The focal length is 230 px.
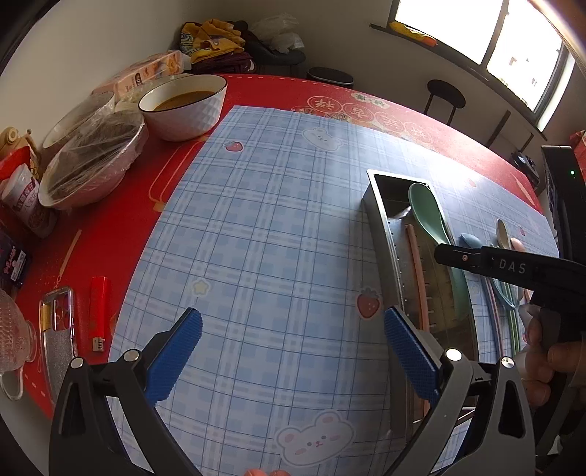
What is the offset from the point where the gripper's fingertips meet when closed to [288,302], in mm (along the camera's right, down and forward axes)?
(-2, 19, 70)

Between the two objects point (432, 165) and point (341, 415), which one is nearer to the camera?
point (341, 415)

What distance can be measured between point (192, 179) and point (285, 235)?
0.14 m

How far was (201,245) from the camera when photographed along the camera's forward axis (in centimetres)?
21.9

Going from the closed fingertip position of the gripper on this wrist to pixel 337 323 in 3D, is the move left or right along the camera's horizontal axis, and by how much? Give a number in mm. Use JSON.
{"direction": "right", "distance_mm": 42}

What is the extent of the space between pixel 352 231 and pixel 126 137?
0.990 feet

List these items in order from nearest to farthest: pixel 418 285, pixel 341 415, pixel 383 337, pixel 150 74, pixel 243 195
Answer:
1. pixel 341 415
2. pixel 383 337
3. pixel 418 285
4. pixel 243 195
5. pixel 150 74

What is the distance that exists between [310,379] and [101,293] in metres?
0.23

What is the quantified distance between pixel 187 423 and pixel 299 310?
0.496 ft

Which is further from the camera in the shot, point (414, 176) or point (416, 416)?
point (414, 176)

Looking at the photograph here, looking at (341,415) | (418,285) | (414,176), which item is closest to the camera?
(341,415)

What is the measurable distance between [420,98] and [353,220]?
1.25 meters

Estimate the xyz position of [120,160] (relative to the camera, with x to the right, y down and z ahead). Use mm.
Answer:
(-204, -99, 199)

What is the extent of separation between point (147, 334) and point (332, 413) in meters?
0.18

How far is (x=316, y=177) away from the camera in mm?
283

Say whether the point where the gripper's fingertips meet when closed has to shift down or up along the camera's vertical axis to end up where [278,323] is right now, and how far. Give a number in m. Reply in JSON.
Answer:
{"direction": "down", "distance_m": 0.036}

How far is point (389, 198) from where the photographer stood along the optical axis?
0.27 meters

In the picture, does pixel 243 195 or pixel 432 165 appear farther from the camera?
pixel 432 165

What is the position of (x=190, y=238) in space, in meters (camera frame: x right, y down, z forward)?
(-0.106, -0.005, 0.222)

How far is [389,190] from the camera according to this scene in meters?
0.26

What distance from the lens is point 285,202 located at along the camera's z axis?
0.842 feet

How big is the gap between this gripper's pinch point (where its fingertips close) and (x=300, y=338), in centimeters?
7.3

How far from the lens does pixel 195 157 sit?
0.28 m

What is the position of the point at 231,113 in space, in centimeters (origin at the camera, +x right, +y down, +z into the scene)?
(-10.8, -23.6, 35.1)

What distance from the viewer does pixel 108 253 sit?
20.1 centimetres

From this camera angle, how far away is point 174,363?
7.4cm

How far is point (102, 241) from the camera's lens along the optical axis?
0.679 feet
